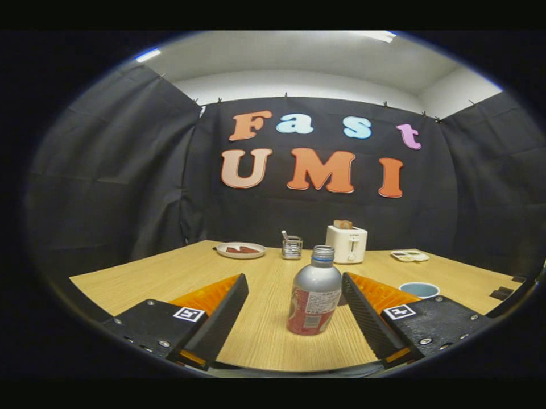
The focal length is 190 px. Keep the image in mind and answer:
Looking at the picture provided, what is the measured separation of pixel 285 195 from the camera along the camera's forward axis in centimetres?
85.2

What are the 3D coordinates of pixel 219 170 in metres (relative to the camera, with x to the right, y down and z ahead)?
(-0.278, -0.200, 0.919)

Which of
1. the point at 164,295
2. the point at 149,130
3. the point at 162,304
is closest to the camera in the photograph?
the point at 162,304

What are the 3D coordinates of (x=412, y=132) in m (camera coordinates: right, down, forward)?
(0.765, -0.481, 0.754)

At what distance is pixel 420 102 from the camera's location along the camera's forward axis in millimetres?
911

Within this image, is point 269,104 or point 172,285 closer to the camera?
point 172,285

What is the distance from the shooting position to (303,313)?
0.691 feet

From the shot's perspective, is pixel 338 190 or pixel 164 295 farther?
pixel 338 190

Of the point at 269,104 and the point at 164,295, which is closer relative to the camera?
the point at 164,295

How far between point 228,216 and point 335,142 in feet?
2.193

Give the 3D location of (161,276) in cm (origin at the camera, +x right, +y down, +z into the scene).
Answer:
(-31.8, 22.4, 41.8)

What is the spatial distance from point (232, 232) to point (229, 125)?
659 millimetres

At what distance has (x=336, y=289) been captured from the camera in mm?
204

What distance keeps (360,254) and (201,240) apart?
77.2 cm

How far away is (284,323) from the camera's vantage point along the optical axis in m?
0.257

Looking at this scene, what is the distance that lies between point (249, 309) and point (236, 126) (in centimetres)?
95.6

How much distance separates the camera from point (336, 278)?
20.9 centimetres

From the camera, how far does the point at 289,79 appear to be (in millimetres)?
1051

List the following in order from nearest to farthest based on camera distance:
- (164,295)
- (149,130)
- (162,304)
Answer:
(162,304)
(164,295)
(149,130)

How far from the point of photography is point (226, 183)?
0.907 meters

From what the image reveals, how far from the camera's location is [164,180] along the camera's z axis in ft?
2.766

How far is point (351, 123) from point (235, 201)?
744mm

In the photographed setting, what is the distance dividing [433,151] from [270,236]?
3.480 feet
